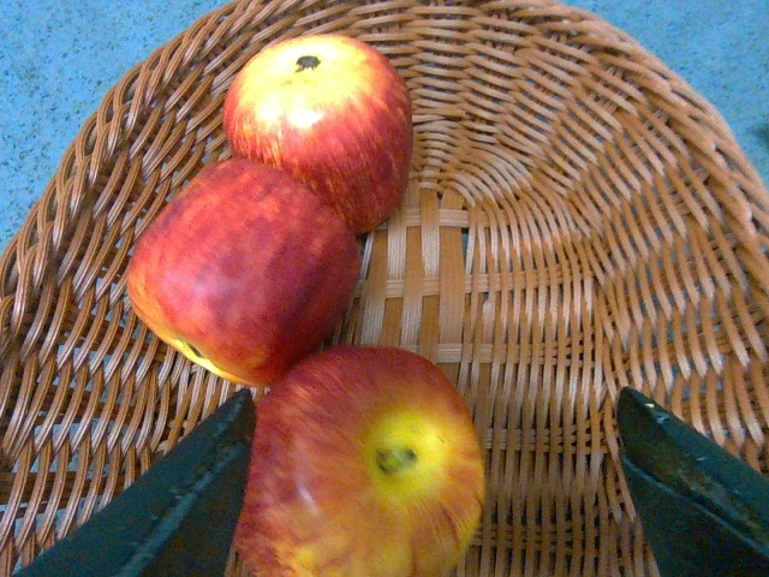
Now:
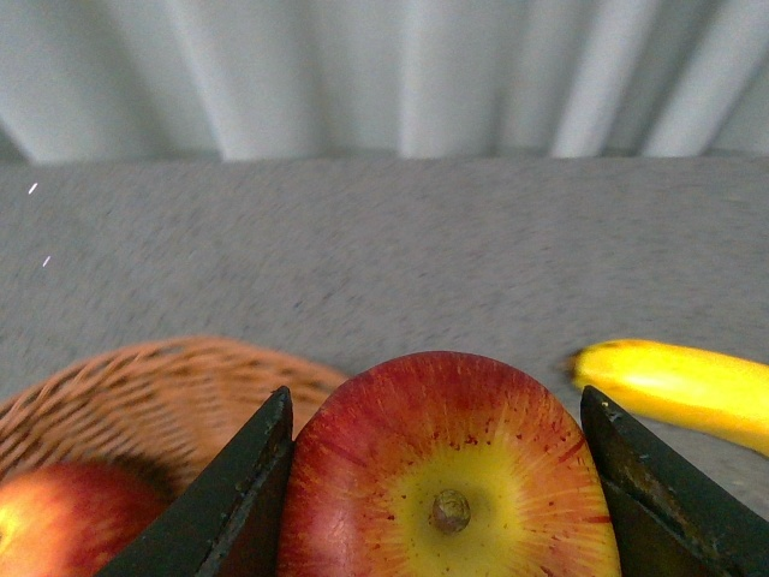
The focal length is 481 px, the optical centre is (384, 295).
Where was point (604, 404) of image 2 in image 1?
on the gripper
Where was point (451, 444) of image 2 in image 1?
moved
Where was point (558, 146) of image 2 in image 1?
out of view
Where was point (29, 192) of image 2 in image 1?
out of view
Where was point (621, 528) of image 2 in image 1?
on the gripper
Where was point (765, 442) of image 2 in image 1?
out of view
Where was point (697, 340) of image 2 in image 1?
out of view
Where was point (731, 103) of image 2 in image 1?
out of view
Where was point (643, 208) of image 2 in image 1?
out of view
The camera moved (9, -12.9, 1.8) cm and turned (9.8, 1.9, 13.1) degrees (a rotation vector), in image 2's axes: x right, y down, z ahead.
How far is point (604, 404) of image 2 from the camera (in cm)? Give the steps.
Match in image 1: it moves with the camera, so can't triangulate
Depth ≈ 9.0 cm
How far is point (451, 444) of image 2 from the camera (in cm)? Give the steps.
Match in image 1: it moved, so can't triangulate
Depth ≈ 8.2 cm
